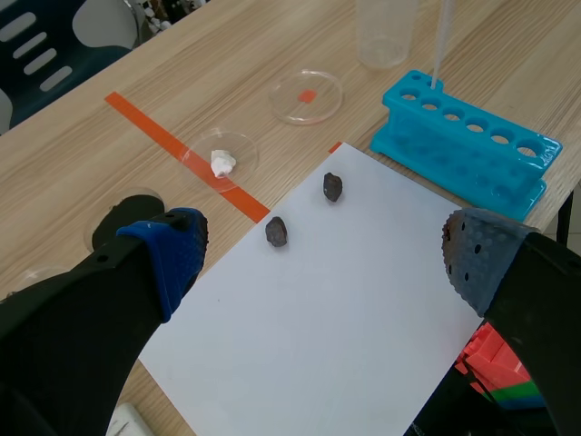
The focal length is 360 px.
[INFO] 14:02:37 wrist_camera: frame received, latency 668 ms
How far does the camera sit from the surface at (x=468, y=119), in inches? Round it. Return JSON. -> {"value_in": 12}
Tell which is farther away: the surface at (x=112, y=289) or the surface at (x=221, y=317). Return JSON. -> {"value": "surface at (x=221, y=317)"}
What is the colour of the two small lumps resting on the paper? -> The two small lumps are dark brownish grey.
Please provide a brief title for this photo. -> Robot gripper above a laboratory-style tabletop
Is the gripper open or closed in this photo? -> It is open.
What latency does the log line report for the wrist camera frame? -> 668 ms
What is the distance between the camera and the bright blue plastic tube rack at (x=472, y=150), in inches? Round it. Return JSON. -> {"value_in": 13}
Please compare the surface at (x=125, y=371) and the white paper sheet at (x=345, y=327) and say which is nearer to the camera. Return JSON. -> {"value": "surface at (x=125, y=371)"}
